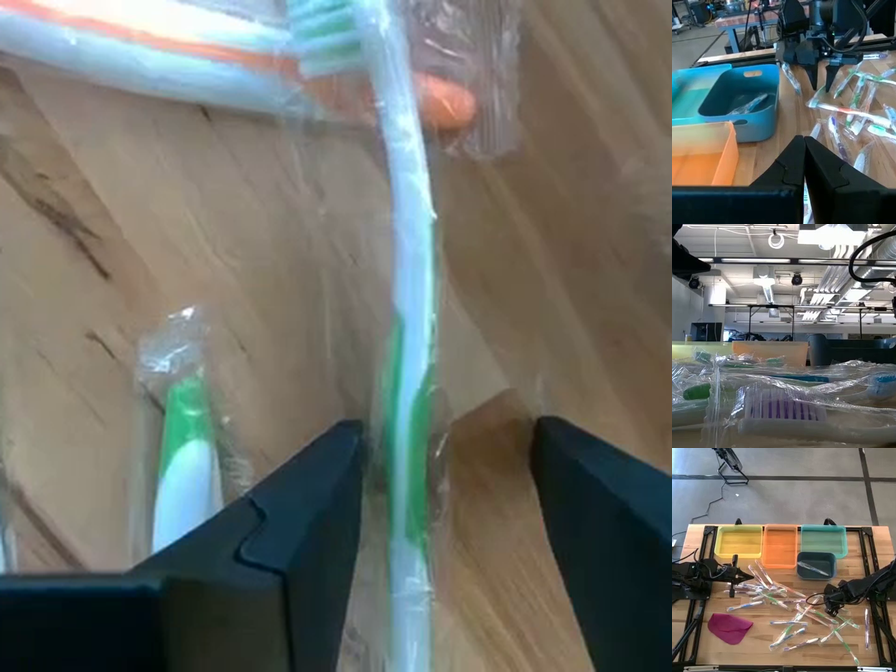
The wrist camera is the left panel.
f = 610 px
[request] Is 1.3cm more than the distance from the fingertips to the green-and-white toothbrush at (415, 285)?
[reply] No
